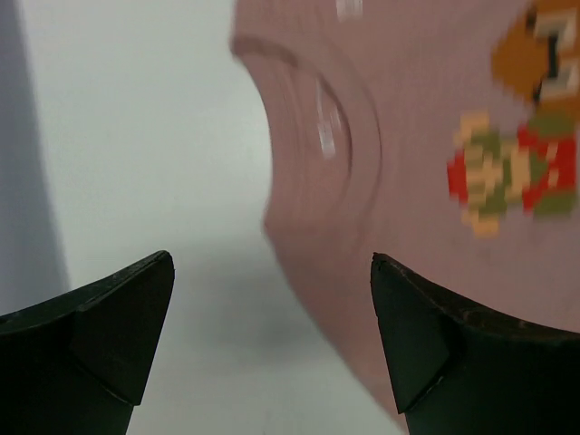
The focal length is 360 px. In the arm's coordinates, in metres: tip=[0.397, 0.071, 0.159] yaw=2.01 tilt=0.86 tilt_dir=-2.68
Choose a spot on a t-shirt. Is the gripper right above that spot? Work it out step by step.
T-shirt: at (423, 117)
Spot straight below the gripper: (282, 236)
Error right in the image ≈ 0.114 m
Error up in the image ≈ 0.096 m
Image right, in the arm's axes = (cos(yaw), sin(yaw)) = (cos(2.01), sin(2.01)) = (-0.425, 0.905)
Image up, in the arm's axes = (-sin(yaw), cos(yaw)) = (-0.905, -0.425)
Move = error right × image right + error up × image up = 0.114 × (-0.425, 0.905) + 0.096 × (-0.905, -0.425) = (-0.135, 0.062) m
New position = tip + move = (0.397, 0.071) + (-0.135, 0.062) = (0.262, 0.133) m
Length of the move = √((-0.135)² + 0.062²) = 0.149 m
Lined up (within 0.02 m)? 0.149 ≥ 0.02, so no
